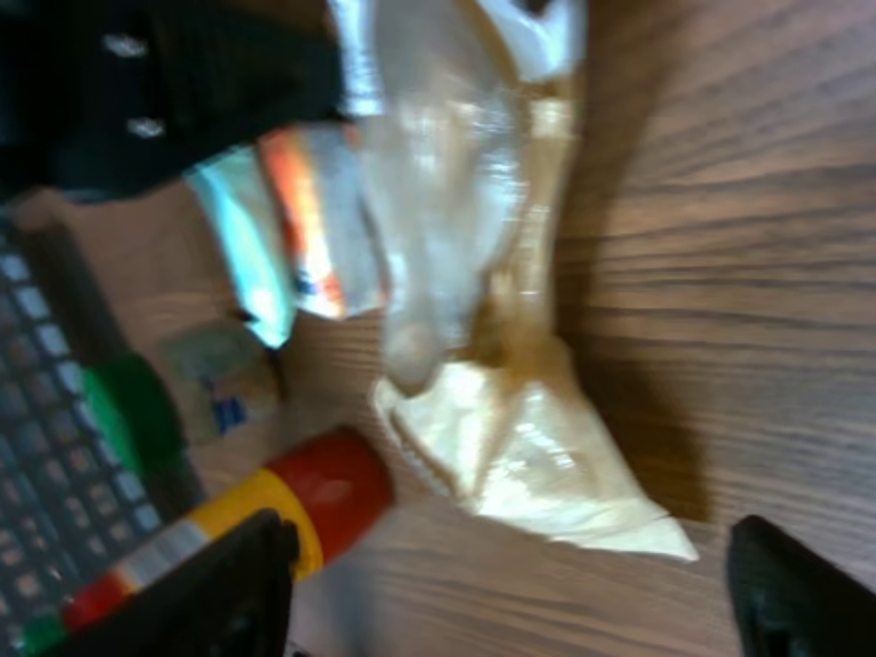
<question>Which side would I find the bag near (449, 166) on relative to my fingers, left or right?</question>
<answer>Left.</answer>
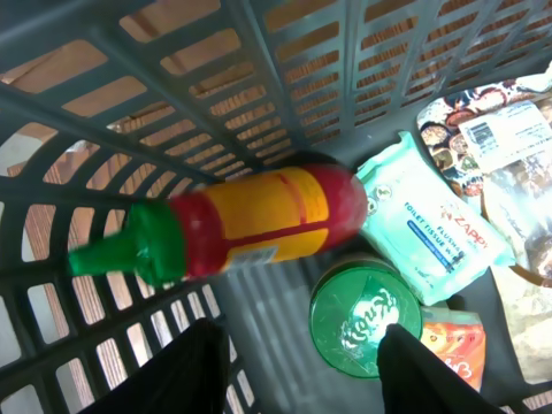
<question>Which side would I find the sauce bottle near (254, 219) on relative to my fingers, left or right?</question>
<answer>Left.</answer>
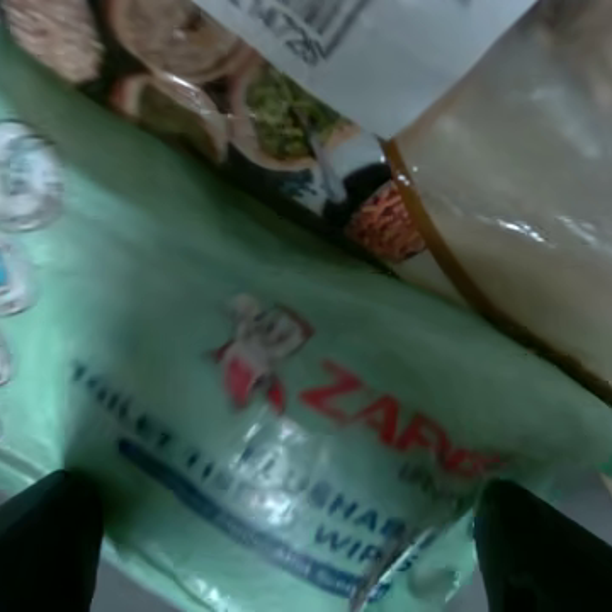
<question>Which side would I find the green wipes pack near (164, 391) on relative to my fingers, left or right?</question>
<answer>Left.</answer>
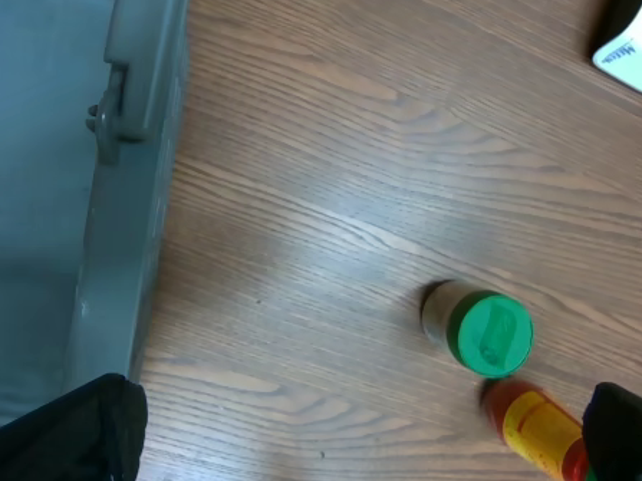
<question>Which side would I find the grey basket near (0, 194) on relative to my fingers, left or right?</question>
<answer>Left.</answer>
